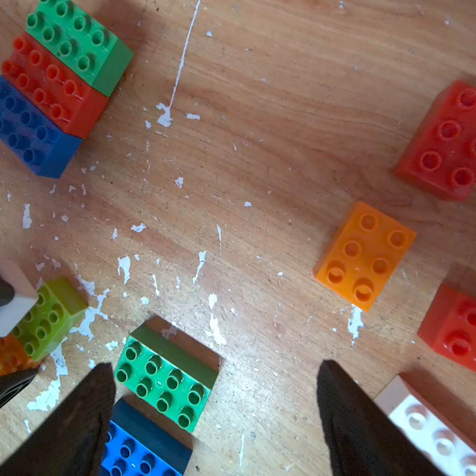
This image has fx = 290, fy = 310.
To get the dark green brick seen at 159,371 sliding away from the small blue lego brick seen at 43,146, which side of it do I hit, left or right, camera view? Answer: left
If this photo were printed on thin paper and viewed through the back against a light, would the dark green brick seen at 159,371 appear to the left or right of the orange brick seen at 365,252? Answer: right
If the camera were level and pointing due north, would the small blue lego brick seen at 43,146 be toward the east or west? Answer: west
